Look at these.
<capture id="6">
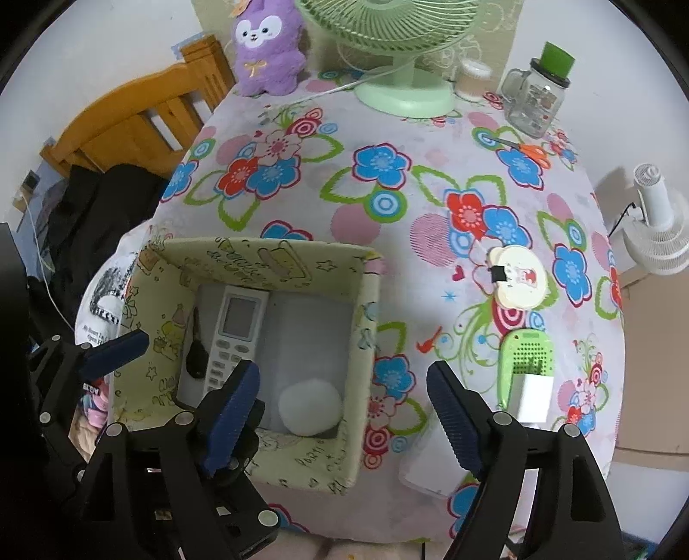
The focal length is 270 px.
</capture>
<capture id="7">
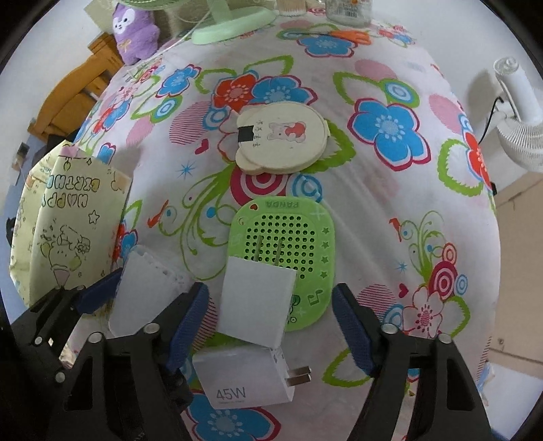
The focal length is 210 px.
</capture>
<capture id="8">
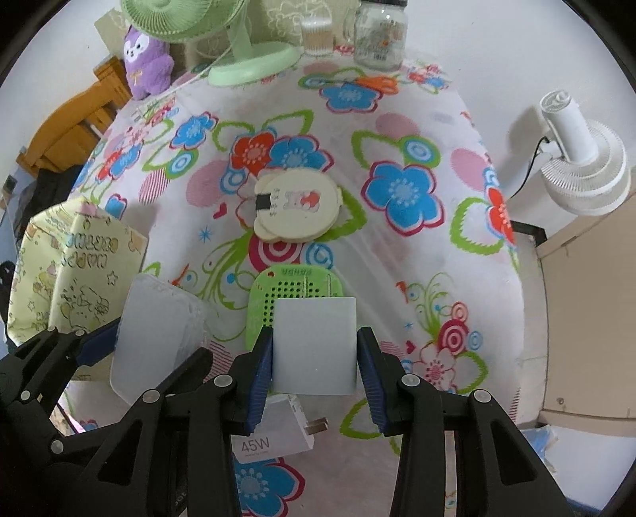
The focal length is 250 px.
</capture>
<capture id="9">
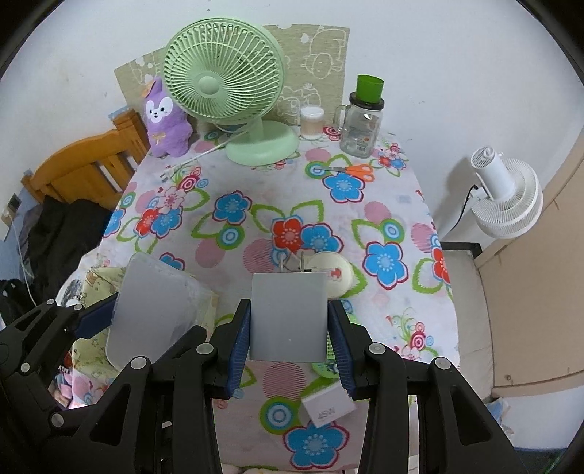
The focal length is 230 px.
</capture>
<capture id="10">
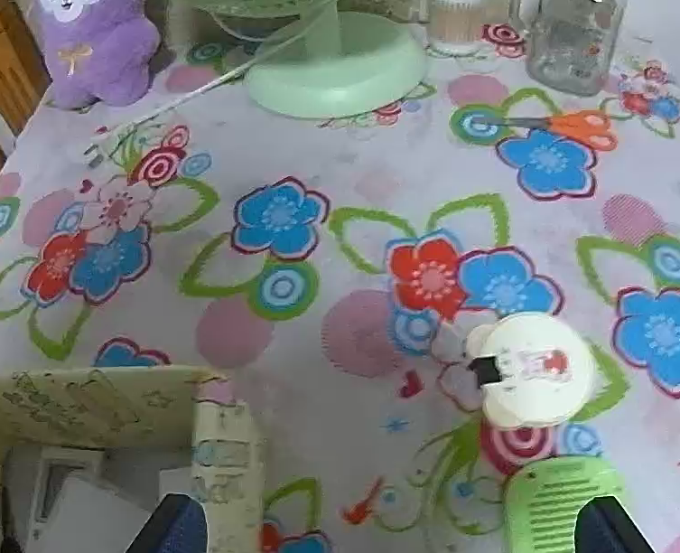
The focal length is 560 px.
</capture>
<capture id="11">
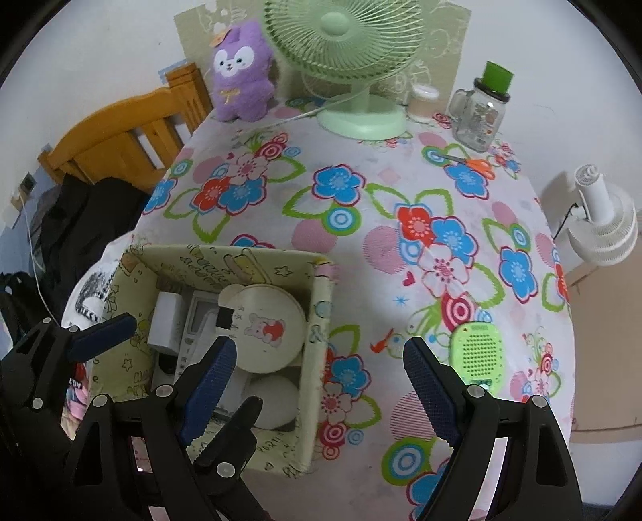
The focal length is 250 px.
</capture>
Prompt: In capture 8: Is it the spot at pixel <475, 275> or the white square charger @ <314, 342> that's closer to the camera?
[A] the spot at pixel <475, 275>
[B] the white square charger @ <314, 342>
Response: B

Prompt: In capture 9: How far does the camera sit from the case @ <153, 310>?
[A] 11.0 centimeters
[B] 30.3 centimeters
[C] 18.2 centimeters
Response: A

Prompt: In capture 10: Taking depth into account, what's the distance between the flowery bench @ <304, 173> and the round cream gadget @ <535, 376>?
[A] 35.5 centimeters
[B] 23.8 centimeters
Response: B

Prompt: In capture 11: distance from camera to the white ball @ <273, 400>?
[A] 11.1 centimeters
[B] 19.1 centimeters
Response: B

